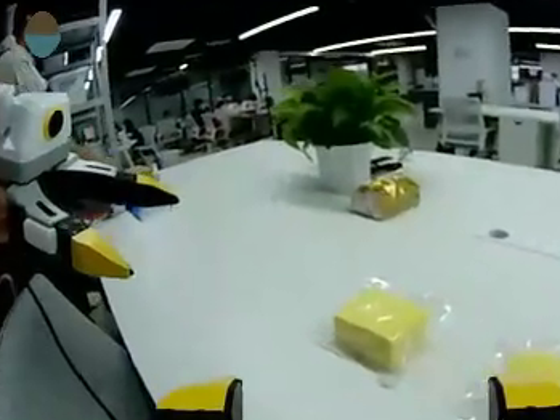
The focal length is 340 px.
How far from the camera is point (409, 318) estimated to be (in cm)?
32.7

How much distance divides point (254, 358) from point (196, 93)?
5.929 metres

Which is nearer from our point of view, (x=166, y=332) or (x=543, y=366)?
(x=543, y=366)

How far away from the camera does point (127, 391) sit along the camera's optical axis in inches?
12.94

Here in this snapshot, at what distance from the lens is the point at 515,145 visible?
99.20 inches

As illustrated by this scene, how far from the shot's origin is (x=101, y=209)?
0.303 metres

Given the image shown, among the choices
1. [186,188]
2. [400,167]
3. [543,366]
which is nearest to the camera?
[543,366]

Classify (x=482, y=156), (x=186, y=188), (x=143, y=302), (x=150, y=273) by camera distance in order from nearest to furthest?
(x=143, y=302) < (x=150, y=273) < (x=186, y=188) < (x=482, y=156)

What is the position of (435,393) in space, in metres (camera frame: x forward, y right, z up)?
(0.265, 0.141, -0.178)

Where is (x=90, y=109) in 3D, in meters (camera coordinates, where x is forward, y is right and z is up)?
(2.131, -1.424, 0.728)

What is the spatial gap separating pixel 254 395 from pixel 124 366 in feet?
0.633

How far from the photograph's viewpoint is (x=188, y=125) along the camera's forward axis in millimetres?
5438

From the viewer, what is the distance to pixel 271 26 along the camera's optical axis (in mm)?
5354

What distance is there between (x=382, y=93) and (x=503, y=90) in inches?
188.41

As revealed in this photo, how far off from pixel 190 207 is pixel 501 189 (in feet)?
2.915

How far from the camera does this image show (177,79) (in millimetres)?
5539

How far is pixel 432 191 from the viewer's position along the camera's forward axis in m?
0.807

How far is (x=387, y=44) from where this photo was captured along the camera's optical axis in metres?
5.019

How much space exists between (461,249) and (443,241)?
4.1 cm

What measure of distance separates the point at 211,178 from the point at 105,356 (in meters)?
1.026

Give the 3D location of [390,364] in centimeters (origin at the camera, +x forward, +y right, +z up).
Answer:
(30.9, 10.8, -16.0)

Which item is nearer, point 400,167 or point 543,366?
point 543,366

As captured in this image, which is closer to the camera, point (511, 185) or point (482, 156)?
point (511, 185)
